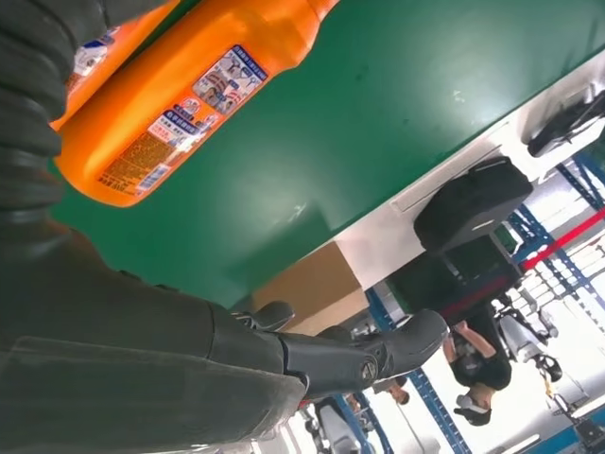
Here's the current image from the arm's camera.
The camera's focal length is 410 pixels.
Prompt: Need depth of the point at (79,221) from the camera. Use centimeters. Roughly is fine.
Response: 51 cm.

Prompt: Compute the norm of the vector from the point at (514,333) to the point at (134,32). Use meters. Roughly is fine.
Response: 4.60 m.

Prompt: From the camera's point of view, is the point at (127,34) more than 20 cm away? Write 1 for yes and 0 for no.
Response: 1

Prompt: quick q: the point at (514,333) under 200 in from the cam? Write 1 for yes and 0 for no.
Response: 1

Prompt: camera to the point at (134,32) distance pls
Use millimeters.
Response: 275 mm.

